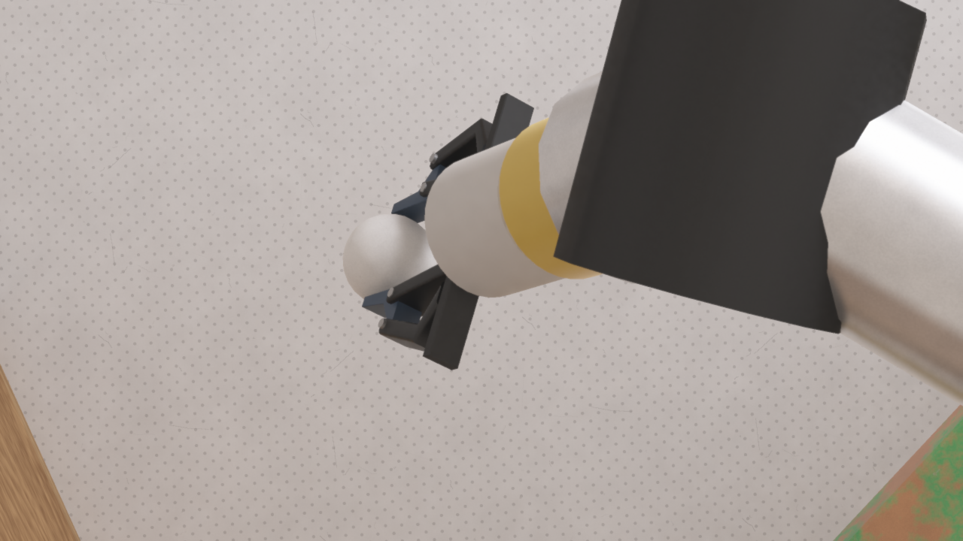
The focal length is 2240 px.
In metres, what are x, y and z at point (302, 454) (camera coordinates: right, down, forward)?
(-0.155, 0.160, 1.943)

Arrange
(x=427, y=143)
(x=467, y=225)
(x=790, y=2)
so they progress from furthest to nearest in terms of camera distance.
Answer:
(x=427, y=143) > (x=467, y=225) > (x=790, y=2)

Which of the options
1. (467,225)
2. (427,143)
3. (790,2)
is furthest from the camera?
(427,143)

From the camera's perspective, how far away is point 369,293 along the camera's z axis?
1.016 metres

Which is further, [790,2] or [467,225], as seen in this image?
[467,225]

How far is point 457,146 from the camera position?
0.998m

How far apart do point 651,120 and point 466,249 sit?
0.167 m

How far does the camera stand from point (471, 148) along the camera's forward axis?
99.7 cm

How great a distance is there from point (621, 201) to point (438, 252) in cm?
17.3

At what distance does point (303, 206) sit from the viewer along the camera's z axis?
1931mm

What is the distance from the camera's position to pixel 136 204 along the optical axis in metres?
1.932

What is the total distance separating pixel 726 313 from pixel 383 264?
37.93 inches

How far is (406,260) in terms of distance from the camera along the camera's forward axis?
3.310 feet

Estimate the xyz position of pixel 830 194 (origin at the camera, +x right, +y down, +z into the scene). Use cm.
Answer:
(12.0, -2.6, 77.2)

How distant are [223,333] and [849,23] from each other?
123.1 centimetres

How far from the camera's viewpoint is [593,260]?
0.786 metres

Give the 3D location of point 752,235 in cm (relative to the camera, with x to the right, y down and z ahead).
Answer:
(9.3, -1.2, 76.5)

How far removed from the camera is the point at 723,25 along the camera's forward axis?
76.5 centimetres

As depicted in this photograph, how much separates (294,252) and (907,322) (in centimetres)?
119.7

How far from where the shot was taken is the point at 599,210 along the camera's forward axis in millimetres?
787

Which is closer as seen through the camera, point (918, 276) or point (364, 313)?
point (918, 276)

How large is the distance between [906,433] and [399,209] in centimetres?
101.4
